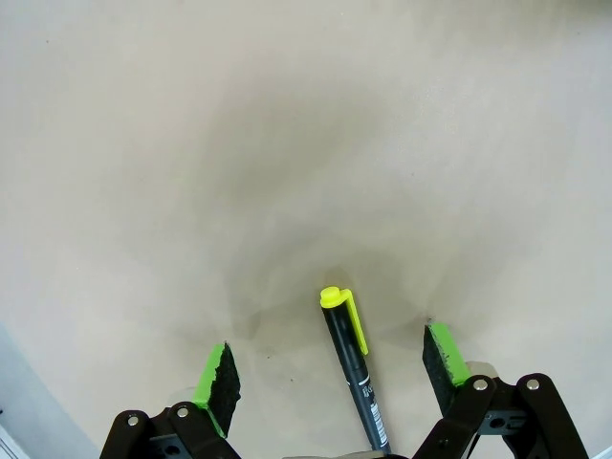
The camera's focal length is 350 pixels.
Please report the distance between the lens and the point at (95, 140).
A) 25cm
B) 46cm
C) 8cm
D) 14cm

D)

Please compute the straight-line distance between the point at (95, 140) and the point at (257, 331).
A) 12cm
B) 24cm

A)

How much more depth does the point at (376, 311) have than the point at (265, 89)?
A) 1cm
B) 2cm

B)

In terms of depth, which comes first from the camera: the point at (257, 331) or the point at (495, 208)?
A) the point at (257, 331)
B) the point at (495, 208)

B)

Tell me how far into the scene the point at (137, 344) sits, measured from the camera.
A) 140cm
B) 69cm
C) 17cm
D) 34cm

C)

If you measured straight from the point at (137, 344) to the point at (376, 311) with a ruler, what would you get?
A) 6cm
B) 13cm
C) 27cm

B)

Tell me the distance from the camera to the point at (209, 288).
A) 25cm
B) 10cm
C) 15cm
D) 6cm

C)

Not the pixel distance, the real one: how far is the point at (495, 208) from the point at (265, 89)?
A) 4cm
B) 10cm
C) 16cm
D) 7cm

B)

